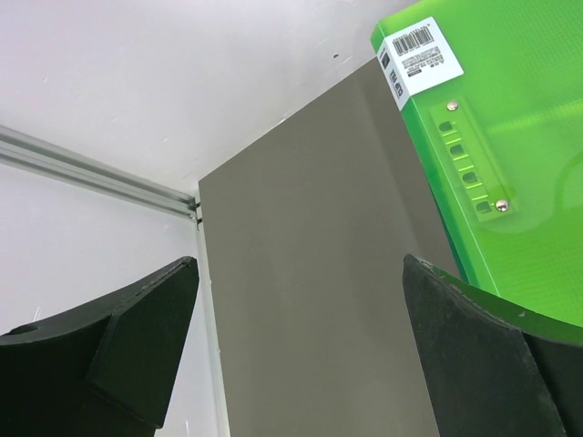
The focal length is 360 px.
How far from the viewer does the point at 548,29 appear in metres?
0.249

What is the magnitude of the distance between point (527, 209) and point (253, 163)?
14.38 inches

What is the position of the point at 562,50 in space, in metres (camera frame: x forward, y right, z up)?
(0.242, 0.183, 0.116)

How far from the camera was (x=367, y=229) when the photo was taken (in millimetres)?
385

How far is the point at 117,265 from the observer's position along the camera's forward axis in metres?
0.476

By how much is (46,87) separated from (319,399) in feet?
1.440

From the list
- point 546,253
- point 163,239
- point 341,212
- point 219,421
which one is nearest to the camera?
point 546,253

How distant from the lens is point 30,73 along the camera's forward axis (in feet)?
1.179

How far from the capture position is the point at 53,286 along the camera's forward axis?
1.313 ft

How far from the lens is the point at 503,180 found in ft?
0.766

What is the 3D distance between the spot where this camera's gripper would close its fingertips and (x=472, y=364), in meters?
0.077

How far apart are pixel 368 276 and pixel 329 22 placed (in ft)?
0.903

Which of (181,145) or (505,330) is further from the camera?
(181,145)

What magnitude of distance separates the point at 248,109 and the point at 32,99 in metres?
0.241

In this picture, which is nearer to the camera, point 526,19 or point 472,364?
point 472,364

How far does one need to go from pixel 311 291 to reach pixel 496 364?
0.333m

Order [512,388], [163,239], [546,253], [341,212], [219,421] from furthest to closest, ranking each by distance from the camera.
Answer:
[163,239]
[219,421]
[341,212]
[546,253]
[512,388]

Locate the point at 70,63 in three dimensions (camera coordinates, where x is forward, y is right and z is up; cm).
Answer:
(35.9, -23.0, 15.9)

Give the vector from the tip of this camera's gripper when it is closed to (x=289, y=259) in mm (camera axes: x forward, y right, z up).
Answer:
(286, -9, -30)

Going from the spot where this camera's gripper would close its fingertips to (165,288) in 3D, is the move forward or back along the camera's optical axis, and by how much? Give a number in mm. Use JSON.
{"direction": "back", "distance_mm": 34}

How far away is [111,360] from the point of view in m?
0.083

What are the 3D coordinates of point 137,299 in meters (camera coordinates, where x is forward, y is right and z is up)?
(0.097, -0.044, -0.022)

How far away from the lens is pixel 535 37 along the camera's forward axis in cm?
25.1

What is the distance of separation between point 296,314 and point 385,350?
0.364ft

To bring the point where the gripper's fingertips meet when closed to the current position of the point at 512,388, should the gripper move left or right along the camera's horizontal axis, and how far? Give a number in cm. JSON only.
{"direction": "right", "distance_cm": 4.3}

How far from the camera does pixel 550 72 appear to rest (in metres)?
0.240

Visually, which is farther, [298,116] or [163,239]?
[163,239]
